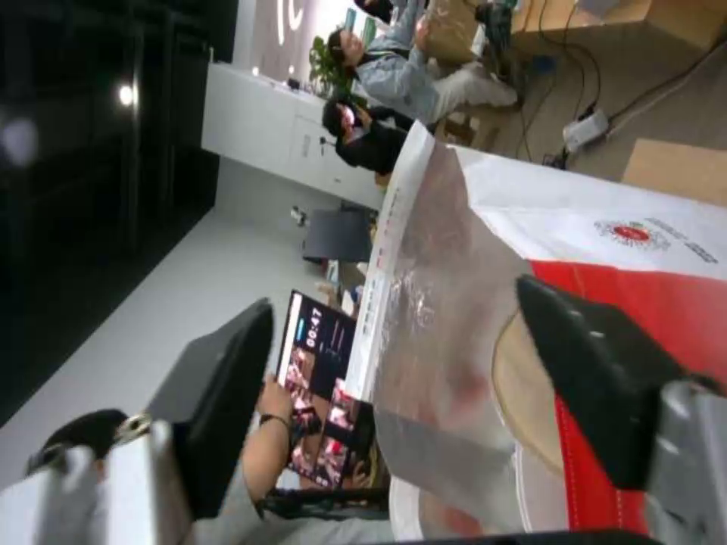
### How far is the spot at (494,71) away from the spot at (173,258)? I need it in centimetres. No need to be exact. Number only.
445

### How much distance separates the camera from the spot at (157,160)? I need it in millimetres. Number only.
5454

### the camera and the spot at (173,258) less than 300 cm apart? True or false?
false

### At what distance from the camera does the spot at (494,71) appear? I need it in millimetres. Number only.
2493

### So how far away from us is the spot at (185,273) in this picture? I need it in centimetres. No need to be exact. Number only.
498

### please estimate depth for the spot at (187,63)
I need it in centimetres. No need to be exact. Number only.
535

